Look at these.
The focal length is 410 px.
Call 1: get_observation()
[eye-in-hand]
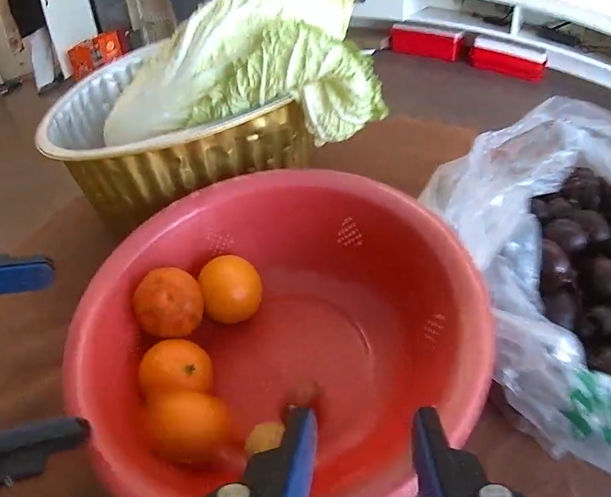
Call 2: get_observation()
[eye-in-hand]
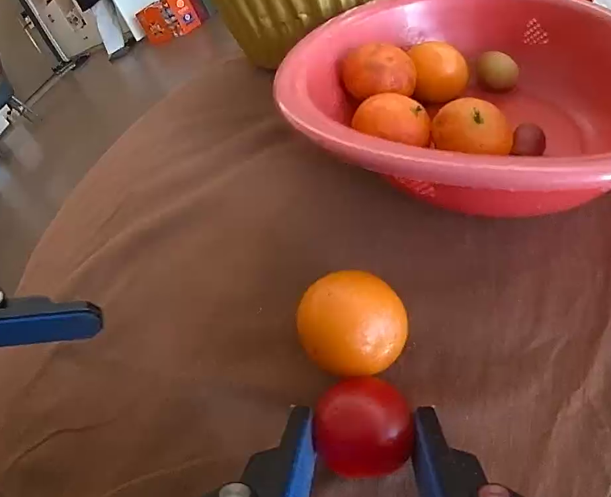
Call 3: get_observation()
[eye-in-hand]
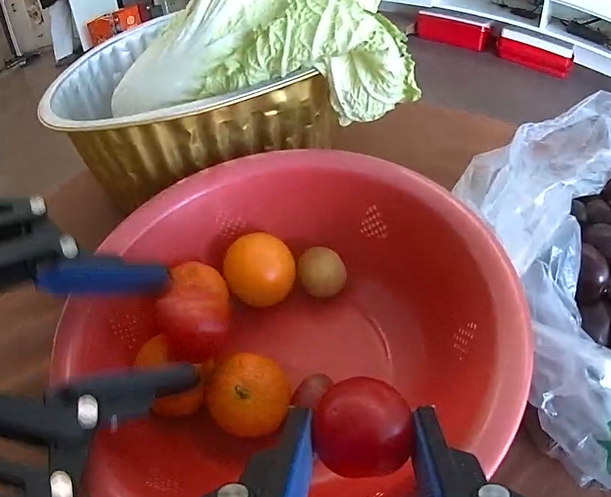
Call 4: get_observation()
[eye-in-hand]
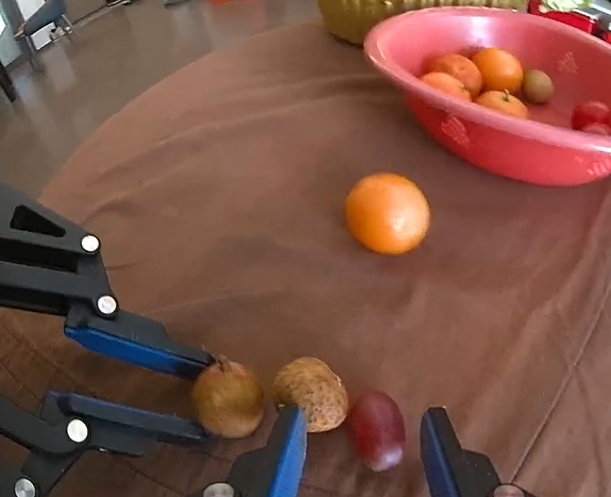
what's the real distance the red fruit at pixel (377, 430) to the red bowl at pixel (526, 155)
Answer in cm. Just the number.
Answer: 14.0
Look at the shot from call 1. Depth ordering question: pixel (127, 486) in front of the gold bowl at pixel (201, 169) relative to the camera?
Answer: Yes.
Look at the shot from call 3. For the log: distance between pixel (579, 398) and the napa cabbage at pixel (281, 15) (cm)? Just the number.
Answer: 21.1
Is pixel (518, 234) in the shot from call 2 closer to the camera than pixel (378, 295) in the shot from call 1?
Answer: Yes.
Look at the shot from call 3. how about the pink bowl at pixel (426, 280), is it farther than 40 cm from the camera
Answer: No.
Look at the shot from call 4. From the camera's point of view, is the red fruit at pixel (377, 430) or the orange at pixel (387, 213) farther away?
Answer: orange
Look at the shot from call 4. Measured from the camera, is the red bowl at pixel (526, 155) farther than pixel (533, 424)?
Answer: Yes.
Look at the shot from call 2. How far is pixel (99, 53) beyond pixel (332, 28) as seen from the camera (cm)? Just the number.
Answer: 336.0
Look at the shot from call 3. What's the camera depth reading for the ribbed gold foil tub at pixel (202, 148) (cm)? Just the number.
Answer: 22.2
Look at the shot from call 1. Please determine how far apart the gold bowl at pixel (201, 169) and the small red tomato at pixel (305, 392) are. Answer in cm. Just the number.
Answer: 14.8
